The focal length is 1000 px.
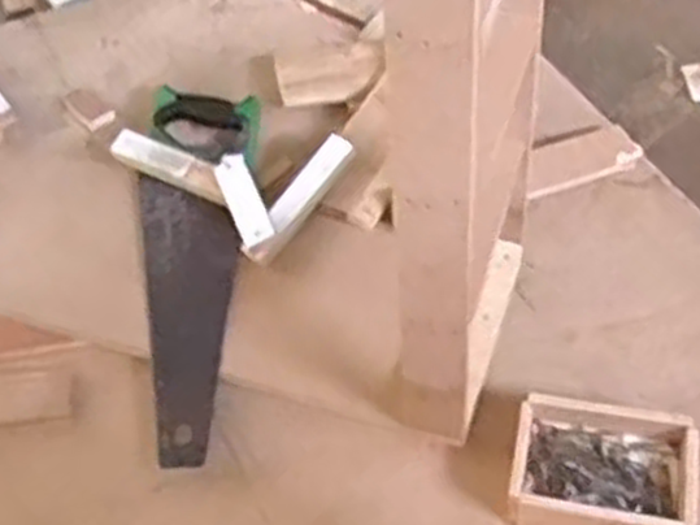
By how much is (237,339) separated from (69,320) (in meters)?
0.160

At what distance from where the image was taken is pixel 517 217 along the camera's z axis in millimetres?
866

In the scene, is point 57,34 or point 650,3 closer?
point 57,34

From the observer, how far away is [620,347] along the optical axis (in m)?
0.848

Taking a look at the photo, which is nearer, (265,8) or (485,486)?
(485,486)

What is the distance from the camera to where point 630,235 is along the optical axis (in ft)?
3.005

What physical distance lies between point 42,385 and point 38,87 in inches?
16.83

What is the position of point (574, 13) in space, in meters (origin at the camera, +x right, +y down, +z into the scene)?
(0.528, -0.584, 2.346)

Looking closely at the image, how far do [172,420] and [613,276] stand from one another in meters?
0.405

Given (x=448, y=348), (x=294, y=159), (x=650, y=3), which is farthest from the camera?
(x=650, y=3)

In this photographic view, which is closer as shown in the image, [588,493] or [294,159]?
[588,493]

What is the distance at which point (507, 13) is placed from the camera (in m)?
0.720

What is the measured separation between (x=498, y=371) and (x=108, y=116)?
50.4 cm

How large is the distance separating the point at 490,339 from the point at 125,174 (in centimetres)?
40.8

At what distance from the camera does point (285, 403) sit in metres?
0.824

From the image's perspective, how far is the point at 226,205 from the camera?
0.923 meters

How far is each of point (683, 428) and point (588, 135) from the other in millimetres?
365

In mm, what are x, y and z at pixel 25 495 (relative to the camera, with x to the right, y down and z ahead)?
(-258, 185, 797)

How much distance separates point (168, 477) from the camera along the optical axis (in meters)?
0.791

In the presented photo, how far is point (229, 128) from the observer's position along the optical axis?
40.92 inches

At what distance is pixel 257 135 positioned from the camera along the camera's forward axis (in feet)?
3.395

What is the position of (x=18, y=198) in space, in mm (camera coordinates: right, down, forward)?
(-331, -64, 1002)

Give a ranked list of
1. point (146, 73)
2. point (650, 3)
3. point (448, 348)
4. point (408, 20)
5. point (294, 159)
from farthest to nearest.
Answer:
point (650, 3)
point (146, 73)
point (294, 159)
point (448, 348)
point (408, 20)
